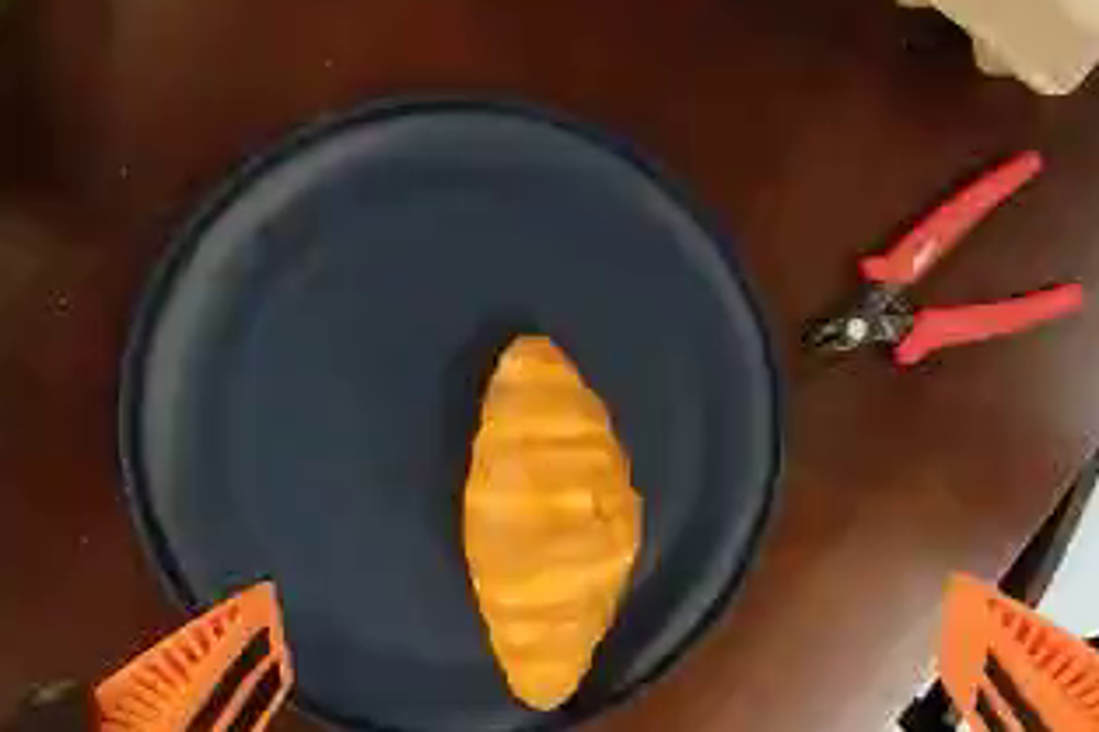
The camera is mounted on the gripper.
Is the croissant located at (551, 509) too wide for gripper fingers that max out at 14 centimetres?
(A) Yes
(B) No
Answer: (B)
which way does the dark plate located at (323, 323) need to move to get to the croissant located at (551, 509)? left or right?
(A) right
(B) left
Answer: (A)
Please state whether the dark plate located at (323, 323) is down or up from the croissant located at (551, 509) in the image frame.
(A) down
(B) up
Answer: (B)
